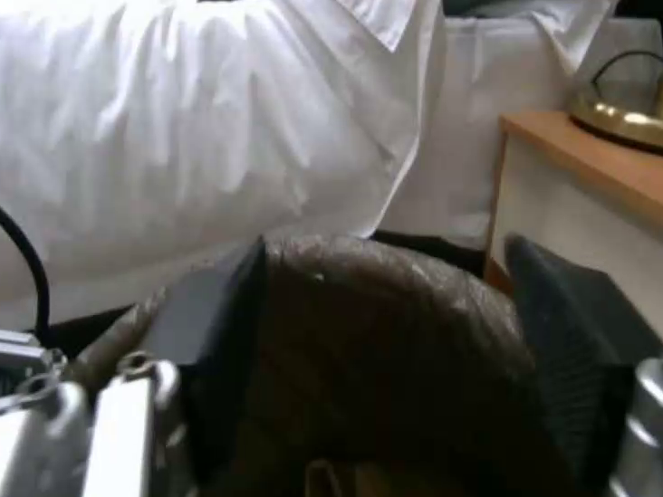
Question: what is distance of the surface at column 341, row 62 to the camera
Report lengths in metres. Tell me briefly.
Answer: About 0.503 meters from the camera.

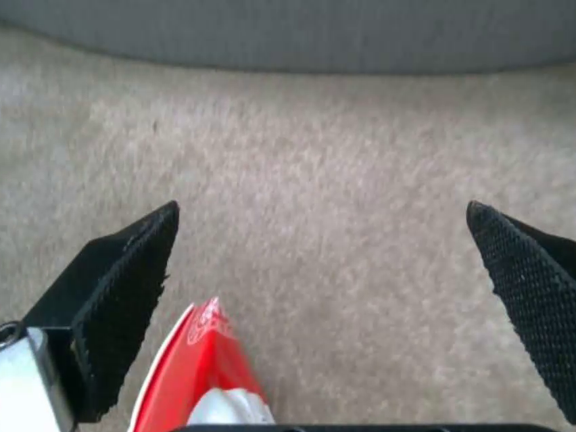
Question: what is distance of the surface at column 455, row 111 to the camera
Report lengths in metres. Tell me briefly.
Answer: About 0.338 meters from the camera.

